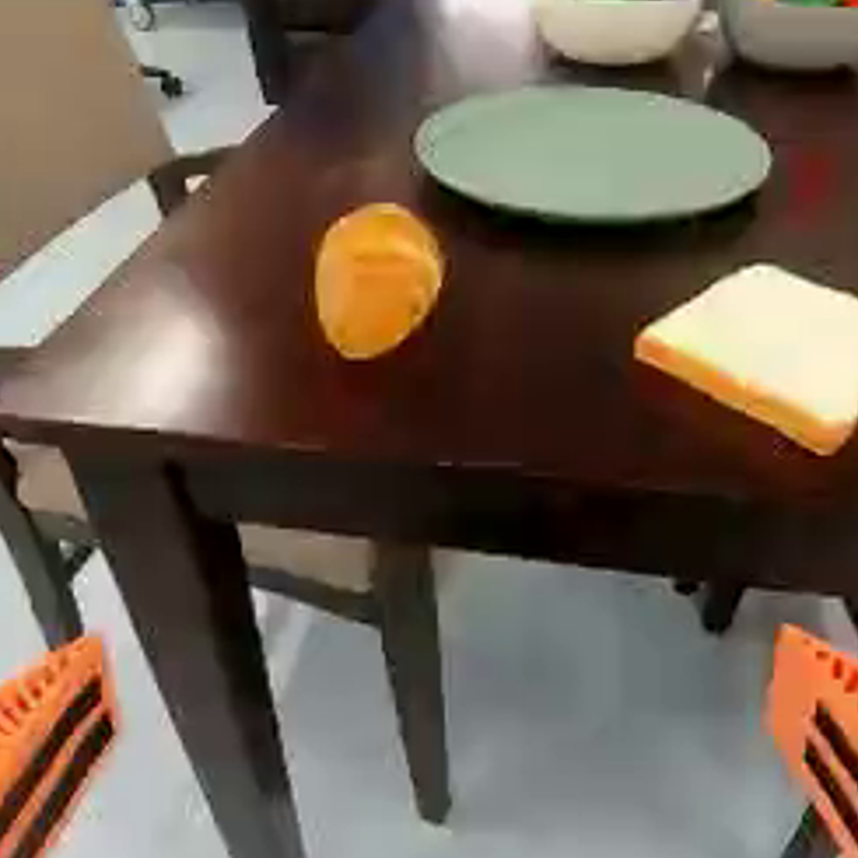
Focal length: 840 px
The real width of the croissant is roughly 0.070 m.
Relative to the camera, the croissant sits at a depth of 0.421 m.
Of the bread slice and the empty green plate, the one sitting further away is the empty green plate.
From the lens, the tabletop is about 0.382 m away.
